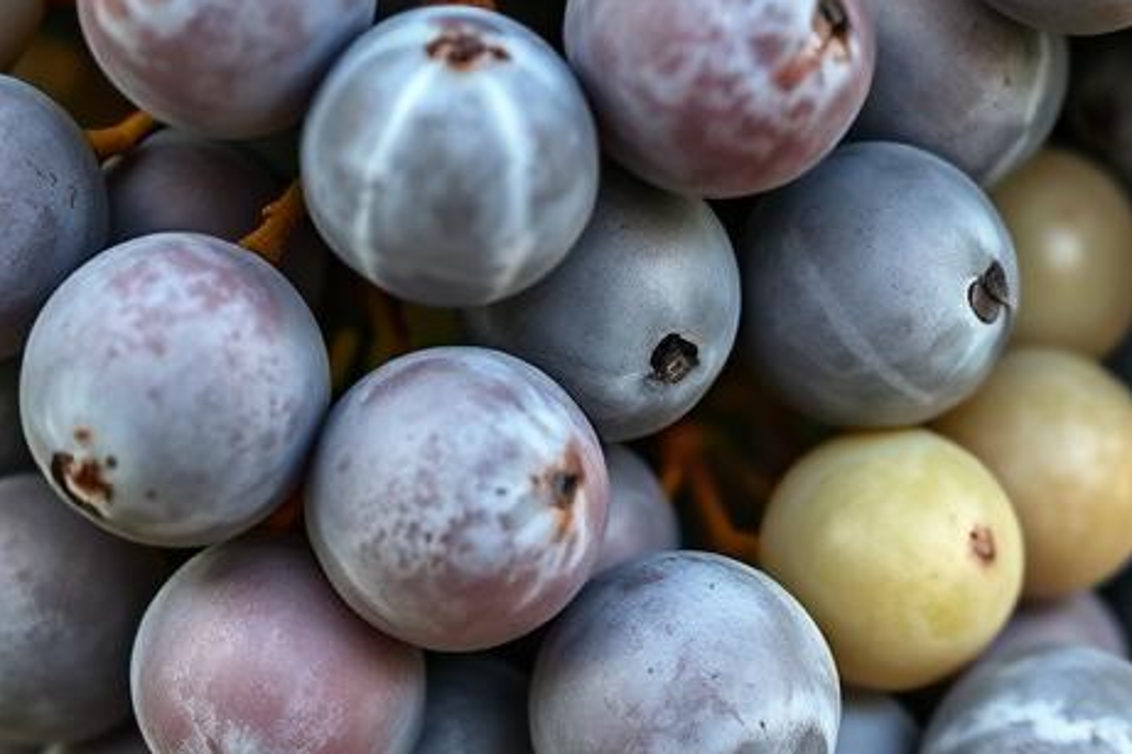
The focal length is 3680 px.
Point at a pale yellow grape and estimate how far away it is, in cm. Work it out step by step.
Position in the image: (897, 556)
Edges: (809, 455), (980, 649)
Apparent span = √((980 - 809)² + (649 - 455)²) = 259 px
True span ≈ 1.4 cm
Depth = focal length × true span / apparent span = 3680 × 1.4 / 259 = 19.9 cm
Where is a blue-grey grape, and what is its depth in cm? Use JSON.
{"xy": [686, 708], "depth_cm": 18.0}
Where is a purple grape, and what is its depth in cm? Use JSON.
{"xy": [720, 40], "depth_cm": 17.5}
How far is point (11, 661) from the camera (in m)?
0.189
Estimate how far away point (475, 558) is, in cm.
17.4
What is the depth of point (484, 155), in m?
0.173
